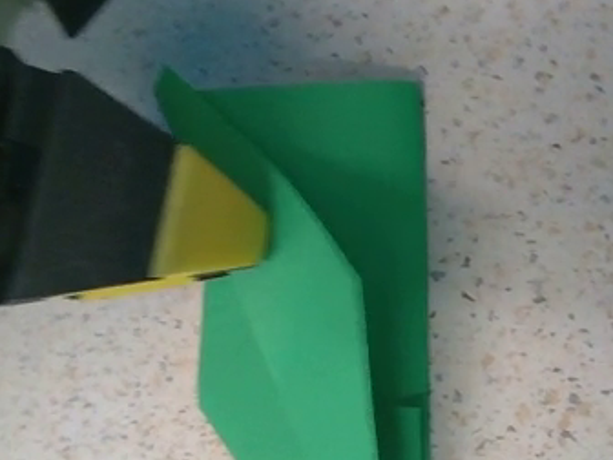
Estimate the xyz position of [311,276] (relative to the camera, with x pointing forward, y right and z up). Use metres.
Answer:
(0.198, 0.001, -0.013)

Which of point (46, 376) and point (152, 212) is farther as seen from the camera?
point (46, 376)

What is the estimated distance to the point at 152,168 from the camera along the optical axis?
181 millimetres

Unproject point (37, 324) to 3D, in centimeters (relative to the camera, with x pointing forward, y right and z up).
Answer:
(33.2, -12.6, -4.4)

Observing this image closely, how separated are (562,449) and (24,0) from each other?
0.643ft

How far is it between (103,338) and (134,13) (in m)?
0.14

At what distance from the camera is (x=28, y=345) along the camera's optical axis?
333 millimetres

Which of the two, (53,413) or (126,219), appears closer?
(126,219)

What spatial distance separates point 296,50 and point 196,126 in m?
0.05

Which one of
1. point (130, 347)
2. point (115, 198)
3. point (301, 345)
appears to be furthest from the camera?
point (130, 347)

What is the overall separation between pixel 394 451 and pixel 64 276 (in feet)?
0.34

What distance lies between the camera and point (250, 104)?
0.26 meters

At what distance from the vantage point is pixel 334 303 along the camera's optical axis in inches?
7.46

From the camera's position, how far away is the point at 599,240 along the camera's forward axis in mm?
187

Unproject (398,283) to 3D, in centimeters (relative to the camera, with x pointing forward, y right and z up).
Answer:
(21.4, 2.8, -1.6)

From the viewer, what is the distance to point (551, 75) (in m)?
0.20

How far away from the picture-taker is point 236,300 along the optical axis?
25.6cm

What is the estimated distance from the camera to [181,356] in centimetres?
27.1

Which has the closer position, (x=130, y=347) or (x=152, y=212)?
(x=152, y=212)

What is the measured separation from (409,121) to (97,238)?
0.334 ft

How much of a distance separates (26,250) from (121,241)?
2.3cm

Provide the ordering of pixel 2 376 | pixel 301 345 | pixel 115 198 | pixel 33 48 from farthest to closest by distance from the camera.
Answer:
pixel 33 48, pixel 2 376, pixel 301 345, pixel 115 198

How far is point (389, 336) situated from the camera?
211 millimetres
